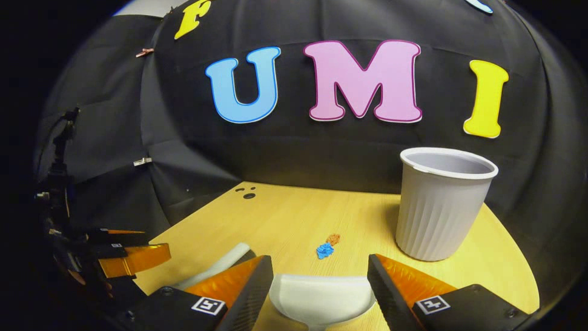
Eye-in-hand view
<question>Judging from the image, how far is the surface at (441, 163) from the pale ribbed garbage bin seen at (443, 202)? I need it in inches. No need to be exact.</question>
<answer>9 in.</answer>
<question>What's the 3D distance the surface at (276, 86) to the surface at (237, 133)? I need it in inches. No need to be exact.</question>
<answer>11 in.</answer>
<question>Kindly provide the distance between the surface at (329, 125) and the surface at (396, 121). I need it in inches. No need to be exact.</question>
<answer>9 in.</answer>
